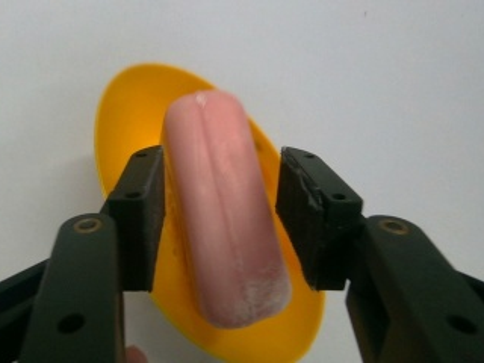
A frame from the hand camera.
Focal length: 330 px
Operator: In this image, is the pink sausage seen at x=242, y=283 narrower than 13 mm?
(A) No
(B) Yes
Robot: (A) No
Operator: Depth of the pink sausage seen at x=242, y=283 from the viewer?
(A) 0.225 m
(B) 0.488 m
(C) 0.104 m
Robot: (C) 0.104 m
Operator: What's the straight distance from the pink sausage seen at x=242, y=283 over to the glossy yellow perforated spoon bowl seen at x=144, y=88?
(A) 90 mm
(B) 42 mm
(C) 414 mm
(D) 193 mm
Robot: (A) 90 mm
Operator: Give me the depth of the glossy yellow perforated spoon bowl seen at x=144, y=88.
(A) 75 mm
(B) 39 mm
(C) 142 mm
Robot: (C) 142 mm
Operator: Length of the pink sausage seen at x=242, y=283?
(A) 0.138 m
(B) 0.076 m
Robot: (B) 0.076 m
